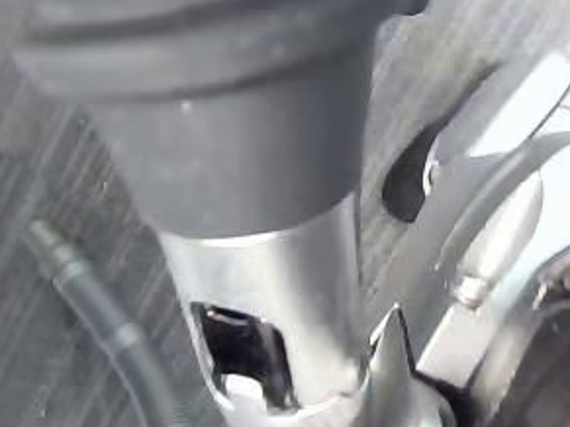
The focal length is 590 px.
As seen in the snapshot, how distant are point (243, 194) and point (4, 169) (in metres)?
0.72

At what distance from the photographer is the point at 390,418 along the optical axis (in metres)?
0.09

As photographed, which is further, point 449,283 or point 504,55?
point 504,55

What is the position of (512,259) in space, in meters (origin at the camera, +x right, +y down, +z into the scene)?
(0.044, 0.009, 0.111)

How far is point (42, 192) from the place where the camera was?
706 mm

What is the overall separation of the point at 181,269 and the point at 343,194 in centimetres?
2.0

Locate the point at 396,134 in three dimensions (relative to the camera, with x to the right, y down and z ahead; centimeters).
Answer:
(11.8, -8.3, 60.9)

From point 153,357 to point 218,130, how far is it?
25.16 inches

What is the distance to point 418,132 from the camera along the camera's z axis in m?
0.60

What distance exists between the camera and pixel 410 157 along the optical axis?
611 mm

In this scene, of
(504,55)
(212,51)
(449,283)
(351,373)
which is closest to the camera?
(212,51)

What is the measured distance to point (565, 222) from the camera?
114 mm

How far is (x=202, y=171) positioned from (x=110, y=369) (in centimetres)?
73.0

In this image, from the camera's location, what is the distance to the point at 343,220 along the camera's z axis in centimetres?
6.9

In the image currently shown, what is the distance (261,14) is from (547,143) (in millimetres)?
99

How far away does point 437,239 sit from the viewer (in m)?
0.13

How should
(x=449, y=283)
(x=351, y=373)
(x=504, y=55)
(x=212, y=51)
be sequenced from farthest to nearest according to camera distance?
(x=504, y=55)
(x=449, y=283)
(x=351, y=373)
(x=212, y=51)

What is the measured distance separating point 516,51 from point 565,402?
55.0 cm

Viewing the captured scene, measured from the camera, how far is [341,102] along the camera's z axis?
2.40 inches

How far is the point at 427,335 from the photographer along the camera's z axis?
10.5 centimetres

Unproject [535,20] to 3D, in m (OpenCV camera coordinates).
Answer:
(0.247, -0.190, 0.555)

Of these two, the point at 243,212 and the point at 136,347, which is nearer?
the point at 243,212

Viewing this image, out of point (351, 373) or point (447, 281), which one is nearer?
point (351, 373)
